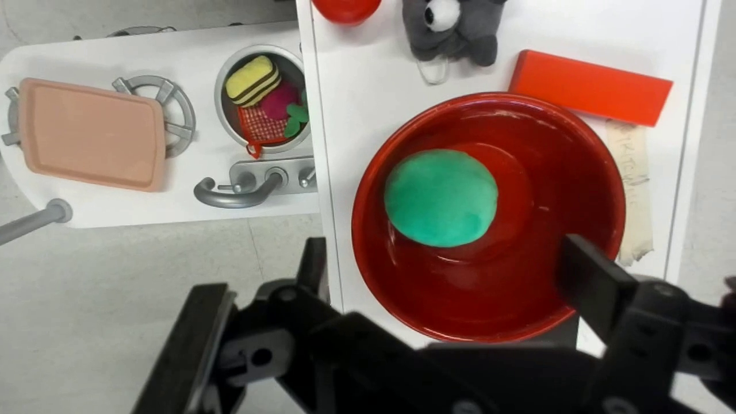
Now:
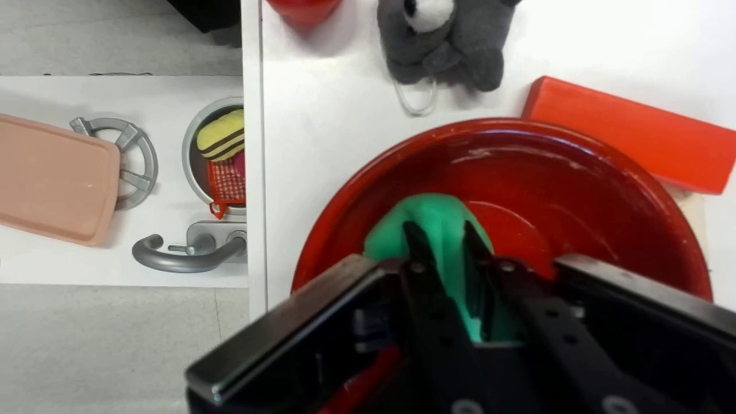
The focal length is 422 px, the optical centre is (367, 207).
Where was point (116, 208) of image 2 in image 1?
[166, 157]
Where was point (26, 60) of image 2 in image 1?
[33, 13]
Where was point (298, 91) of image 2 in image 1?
[344, 72]
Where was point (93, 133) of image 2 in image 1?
[133, 91]
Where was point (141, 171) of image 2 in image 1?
[182, 122]
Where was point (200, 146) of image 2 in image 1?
[230, 94]
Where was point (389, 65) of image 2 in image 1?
[412, 49]
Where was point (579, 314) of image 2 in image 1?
on the gripper
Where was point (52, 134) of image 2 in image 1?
[98, 95]
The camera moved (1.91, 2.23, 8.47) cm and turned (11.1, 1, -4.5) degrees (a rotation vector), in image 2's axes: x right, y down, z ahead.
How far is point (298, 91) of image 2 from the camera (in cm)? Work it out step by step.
In image 1: (344, 72)
Lens distortion: small
With the camera's turn undone = (344, 72) rotated by (-11.1, -1, 4.5) degrees = (345, 156)
Shift in y = 156 - 91 = 65 px
Pixels from centre = 156 - 207 = -51 px
Depth = (focal length × move down - pixels from centre × move ahead) / shift = (422 × 2.23 - (-51) × 8.47) / 65 = (941.06 - (-431.97)) / 65 = 1373.03 / 65 = 21.1 cm
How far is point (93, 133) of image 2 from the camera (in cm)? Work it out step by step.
In image 1: (133, 91)
Lens distortion: small
With the camera's turn undone = (133, 91) rotated by (-11.1, -1, 4.5) degrees = (139, 157)
Shift in x = 139 - 93 = 46 px
Pixels from centre = 139 - 367 = -228 px
Depth = (focal length × move right - pixels from centre × move ahead) / shift = (422 × 1.91 - (-228) × 8.47) / 46 = (806.02 - (-1931.16)) / 46 = 2737.18 / 46 = 59.5 cm
